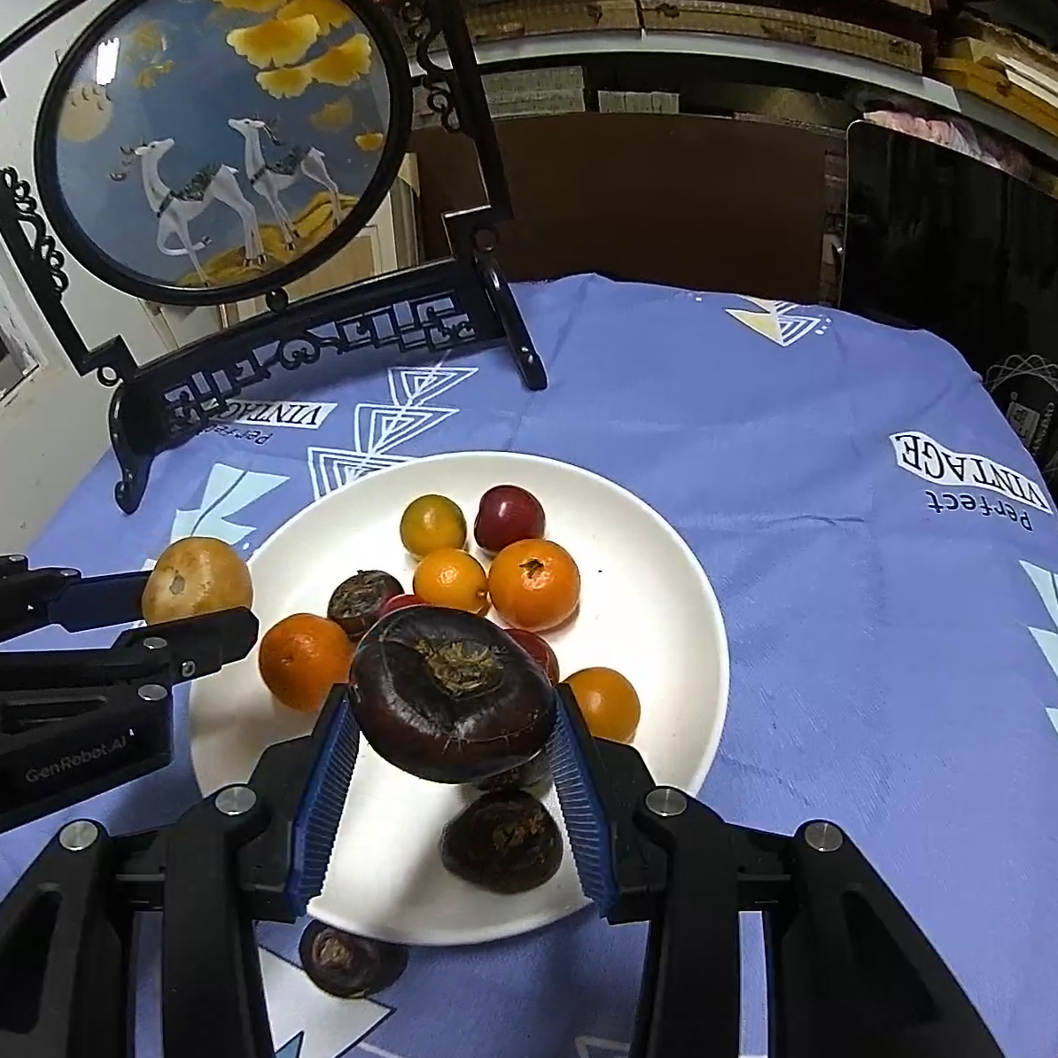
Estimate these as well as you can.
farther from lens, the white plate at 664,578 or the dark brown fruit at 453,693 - the white plate
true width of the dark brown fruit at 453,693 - 4.3 centimetres
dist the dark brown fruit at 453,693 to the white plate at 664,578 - 17.8 centimetres
